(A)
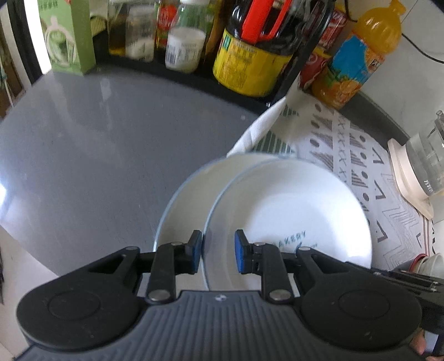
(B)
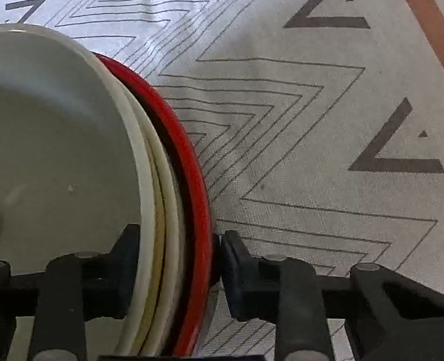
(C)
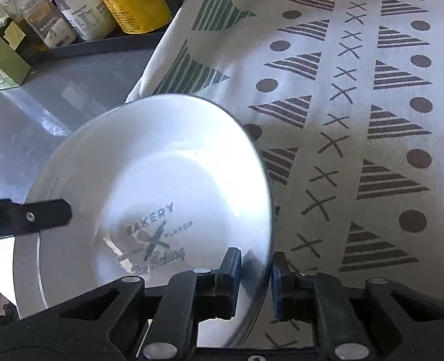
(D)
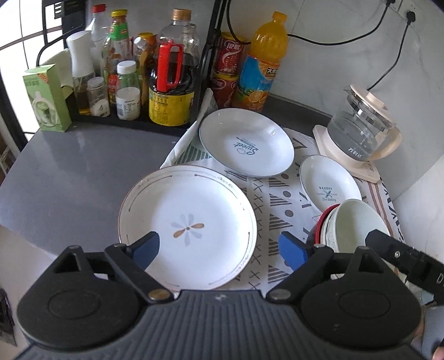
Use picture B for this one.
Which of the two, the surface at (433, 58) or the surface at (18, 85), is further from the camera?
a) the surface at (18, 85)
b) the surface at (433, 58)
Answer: b) the surface at (433, 58)
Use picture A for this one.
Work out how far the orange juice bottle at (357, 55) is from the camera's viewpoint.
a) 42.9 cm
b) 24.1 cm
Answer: b) 24.1 cm
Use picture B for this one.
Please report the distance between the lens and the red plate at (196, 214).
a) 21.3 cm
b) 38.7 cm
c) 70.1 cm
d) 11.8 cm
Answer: d) 11.8 cm
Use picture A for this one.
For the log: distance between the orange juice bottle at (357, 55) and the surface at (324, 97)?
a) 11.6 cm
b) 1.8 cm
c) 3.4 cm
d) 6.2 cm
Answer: a) 11.6 cm
